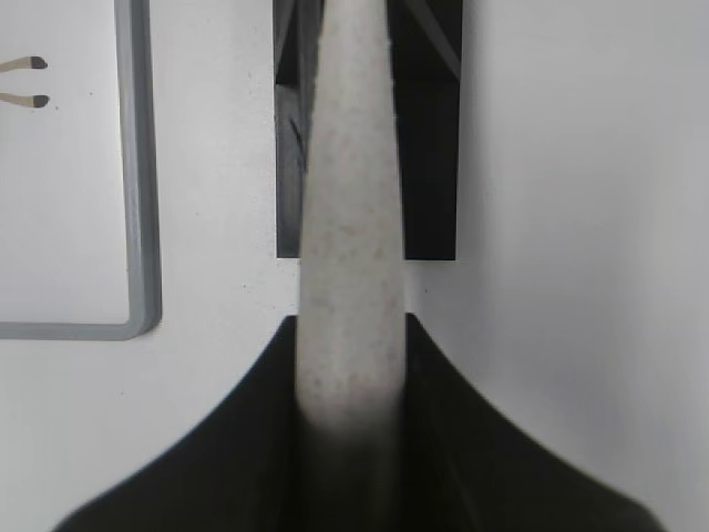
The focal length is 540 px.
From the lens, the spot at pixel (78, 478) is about 26.2 cm away.
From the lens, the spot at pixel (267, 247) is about 24.4 cm away.
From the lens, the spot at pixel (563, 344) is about 24.2 cm away.
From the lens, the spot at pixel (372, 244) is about 8.6 cm away.
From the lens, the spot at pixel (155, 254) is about 24.6 cm away.
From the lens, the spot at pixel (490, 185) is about 23.5 cm away.
